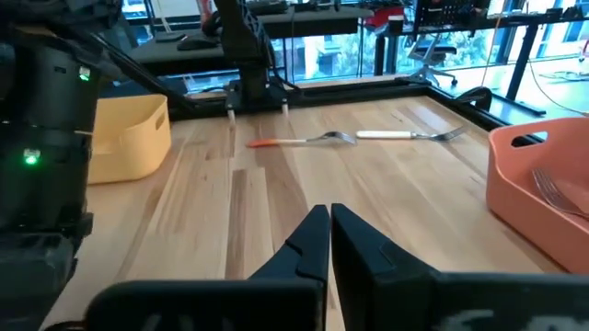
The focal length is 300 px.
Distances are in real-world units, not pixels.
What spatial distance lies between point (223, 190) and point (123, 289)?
0.351 meters

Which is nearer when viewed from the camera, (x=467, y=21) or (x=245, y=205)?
(x=245, y=205)

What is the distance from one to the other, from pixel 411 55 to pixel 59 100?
3581 mm

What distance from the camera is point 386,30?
2.186 m

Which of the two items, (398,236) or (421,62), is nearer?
(398,236)

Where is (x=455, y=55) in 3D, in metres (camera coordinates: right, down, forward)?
(1.752, -1.252, 3.339)

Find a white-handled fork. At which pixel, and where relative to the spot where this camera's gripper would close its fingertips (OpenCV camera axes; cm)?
(404, 135), offset (15.7, -6.8, 36.8)

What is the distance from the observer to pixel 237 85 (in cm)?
67.3

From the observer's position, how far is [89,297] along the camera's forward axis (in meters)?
0.250

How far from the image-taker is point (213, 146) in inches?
19.16

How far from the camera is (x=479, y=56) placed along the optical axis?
3.414 metres

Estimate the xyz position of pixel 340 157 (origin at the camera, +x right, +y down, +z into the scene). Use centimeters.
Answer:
(5.9, -1.3, 43.6)

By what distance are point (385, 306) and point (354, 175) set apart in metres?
0.345

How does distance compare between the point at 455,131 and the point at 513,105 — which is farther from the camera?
the point at 513,105

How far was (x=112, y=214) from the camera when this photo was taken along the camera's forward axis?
345mm

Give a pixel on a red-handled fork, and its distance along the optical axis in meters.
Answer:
[294, 141], 0.481 meters

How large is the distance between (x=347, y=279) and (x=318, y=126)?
469 mm

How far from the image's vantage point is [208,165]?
1.423 ft

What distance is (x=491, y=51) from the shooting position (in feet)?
10.929
